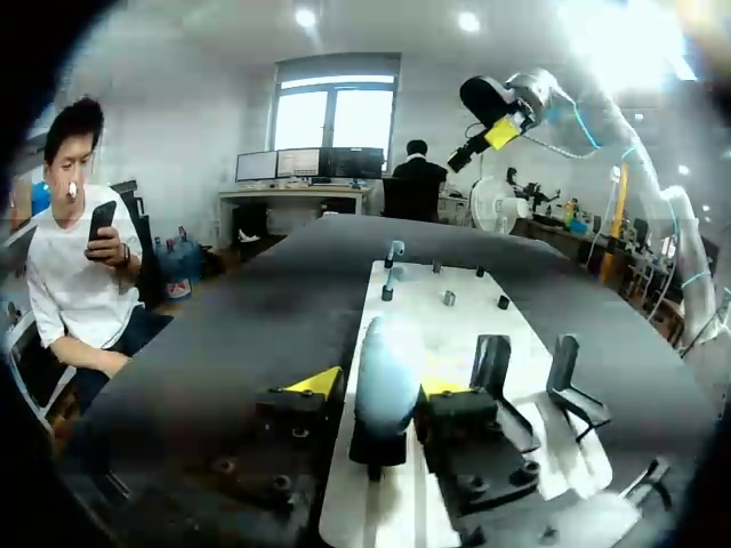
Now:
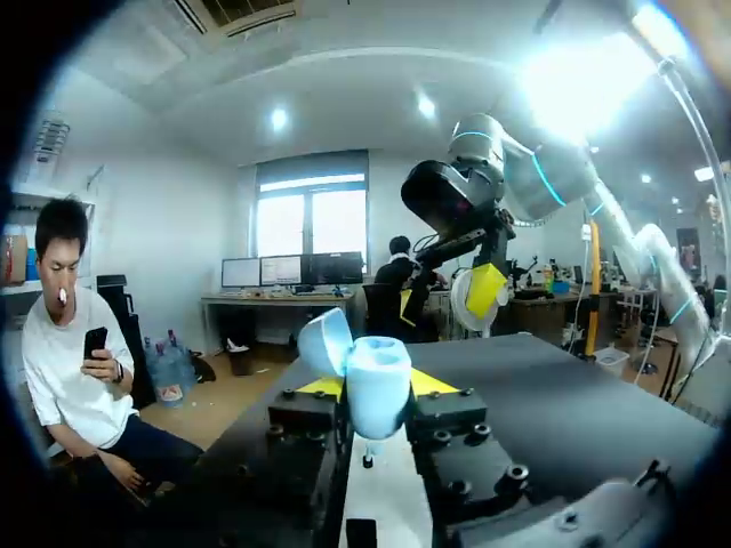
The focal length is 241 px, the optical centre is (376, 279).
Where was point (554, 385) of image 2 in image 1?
[572, 283]
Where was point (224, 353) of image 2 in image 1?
[235, 245]
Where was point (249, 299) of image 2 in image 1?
[263, 190]
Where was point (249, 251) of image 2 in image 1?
[266, 145]
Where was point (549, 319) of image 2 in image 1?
[564, 248]
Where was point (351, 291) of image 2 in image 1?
[368, 185]
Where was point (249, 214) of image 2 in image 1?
[268, 110]
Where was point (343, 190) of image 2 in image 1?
[369, 89]
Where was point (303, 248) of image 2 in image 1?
[323, 142]
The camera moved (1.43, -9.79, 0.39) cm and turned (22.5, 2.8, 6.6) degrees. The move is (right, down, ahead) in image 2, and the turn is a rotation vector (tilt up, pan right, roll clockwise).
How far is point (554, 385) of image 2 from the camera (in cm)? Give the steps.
In image 1: (572, 283)
Lens distortion: too large to triangulate
Estimated depth ≈ 31.4 cm
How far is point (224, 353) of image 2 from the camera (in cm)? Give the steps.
In image 1: (235, 245)
Lens distortion: too large to triangulate
Estimated depth ≈ 243.1 cm
